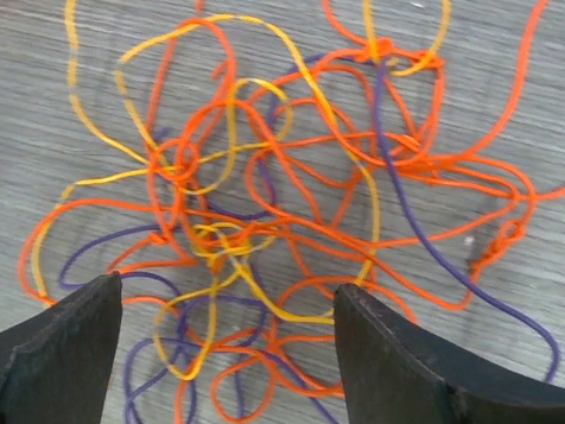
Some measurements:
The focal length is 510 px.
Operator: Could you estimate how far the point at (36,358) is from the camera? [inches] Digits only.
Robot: 3.3
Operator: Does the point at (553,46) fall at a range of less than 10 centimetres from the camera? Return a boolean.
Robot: False
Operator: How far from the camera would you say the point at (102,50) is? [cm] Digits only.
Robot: 21.2
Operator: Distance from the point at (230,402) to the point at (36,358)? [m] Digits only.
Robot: 0.120
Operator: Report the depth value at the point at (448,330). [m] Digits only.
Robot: 0.189
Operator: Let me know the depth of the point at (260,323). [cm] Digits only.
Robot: 19.4
